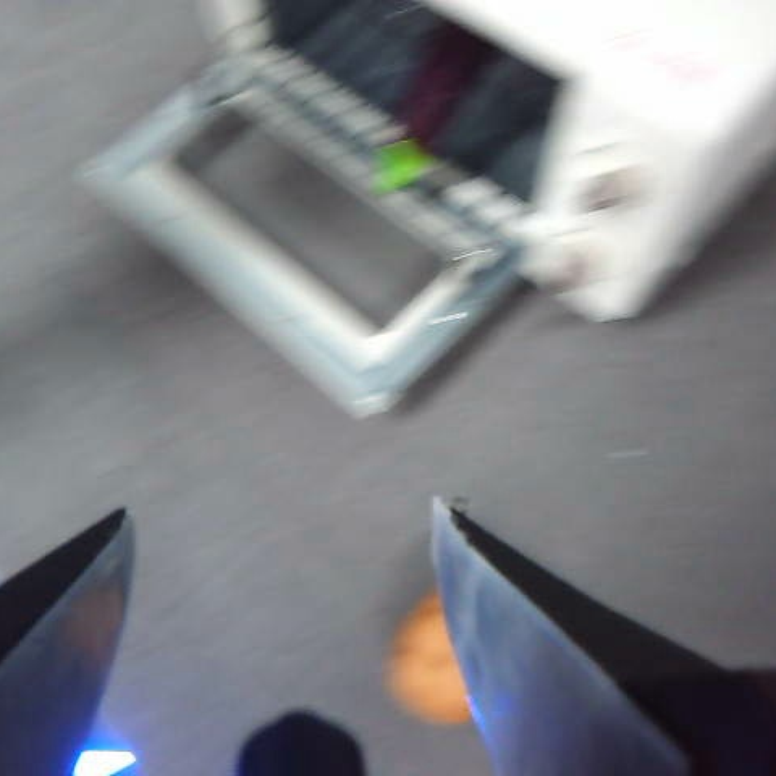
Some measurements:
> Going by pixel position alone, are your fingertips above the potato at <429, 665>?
yes
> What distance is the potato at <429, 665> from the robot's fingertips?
11.4 inches
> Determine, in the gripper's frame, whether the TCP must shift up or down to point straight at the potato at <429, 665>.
down
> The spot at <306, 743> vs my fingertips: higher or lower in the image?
lower
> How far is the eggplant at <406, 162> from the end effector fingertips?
16.7 inches
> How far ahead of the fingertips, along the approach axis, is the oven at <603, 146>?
10.2 inches
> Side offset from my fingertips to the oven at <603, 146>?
right by 6.0 inches
